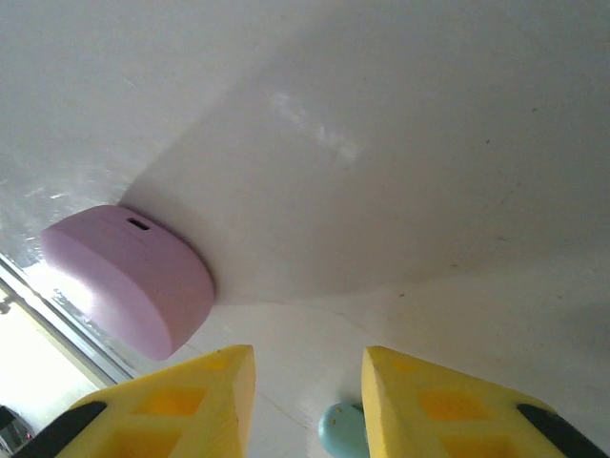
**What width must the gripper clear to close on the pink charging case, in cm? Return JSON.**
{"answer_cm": 5.3}

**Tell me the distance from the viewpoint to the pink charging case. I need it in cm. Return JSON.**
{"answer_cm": 10.3}

